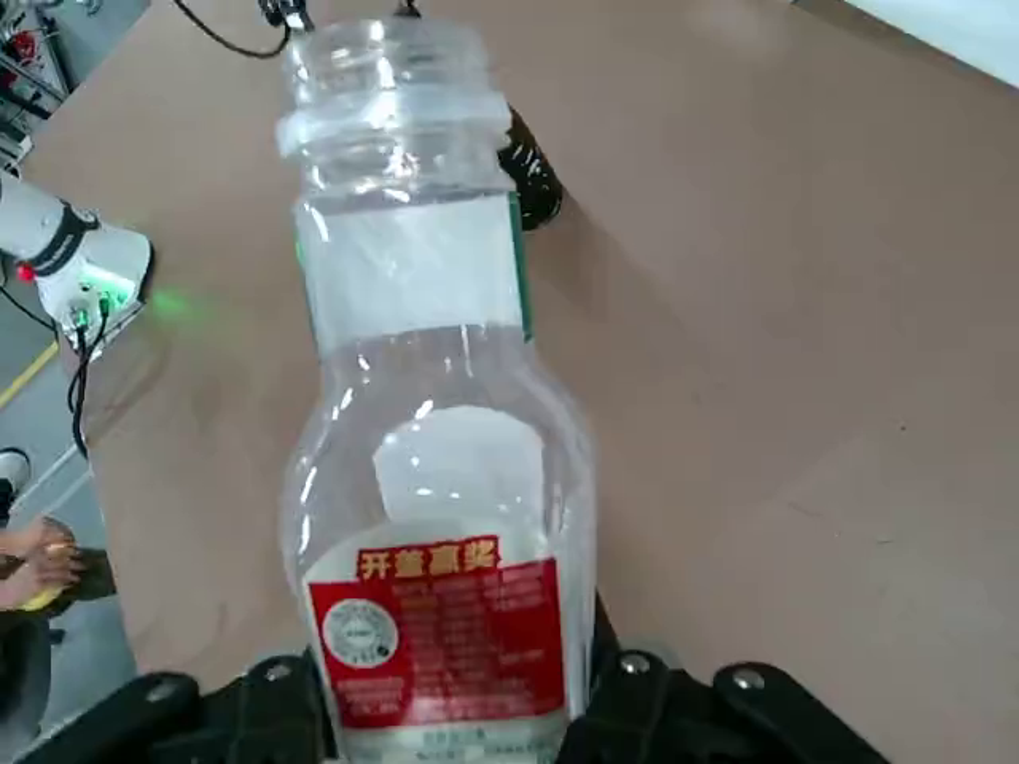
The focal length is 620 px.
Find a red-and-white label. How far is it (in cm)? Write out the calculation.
Location: (440, 635)
Endpoints: (322, 642), (558, 622)
Span in the image = √((558 − 322)² + (642 − 622)²) = 237 px
Actual span ≈ 4.0 cm
Distance from the camera = focal length × actual span ÷ span in the image = 620 × 4.0 ÷ 237 = 10.5 cm
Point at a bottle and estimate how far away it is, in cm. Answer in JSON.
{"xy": [437, 524], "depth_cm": 10.0}
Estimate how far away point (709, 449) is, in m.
0.60
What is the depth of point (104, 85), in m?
1.34
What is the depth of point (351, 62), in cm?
10.1
